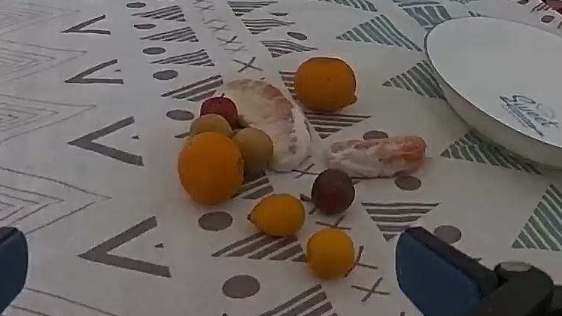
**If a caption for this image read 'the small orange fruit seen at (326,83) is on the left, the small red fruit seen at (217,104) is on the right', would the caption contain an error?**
yes

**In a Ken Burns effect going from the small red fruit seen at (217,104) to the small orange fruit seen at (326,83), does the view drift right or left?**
right

